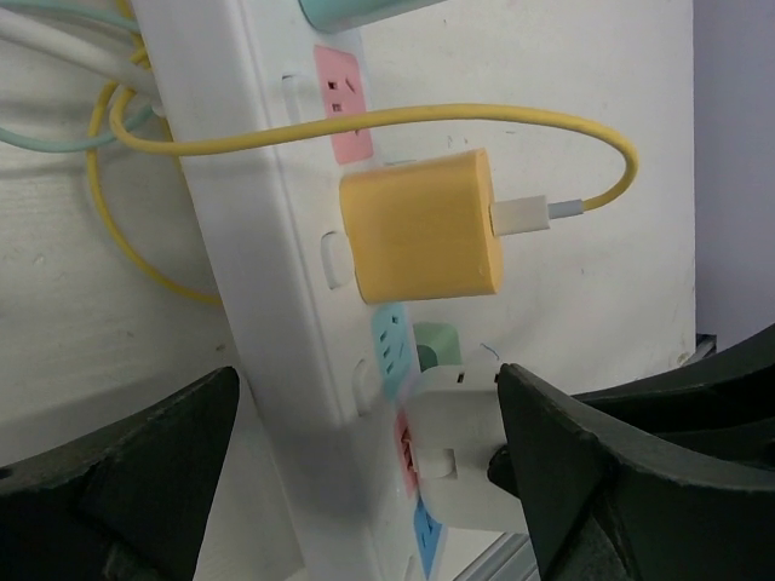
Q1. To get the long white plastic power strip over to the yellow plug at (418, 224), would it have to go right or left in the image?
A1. right

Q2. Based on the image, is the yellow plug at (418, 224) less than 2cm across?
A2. no

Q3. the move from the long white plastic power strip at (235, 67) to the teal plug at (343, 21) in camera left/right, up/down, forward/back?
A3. right: 2.3cm, up: 2.3cm, forward: 2.1cm

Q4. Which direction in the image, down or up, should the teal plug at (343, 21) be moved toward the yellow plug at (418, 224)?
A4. down

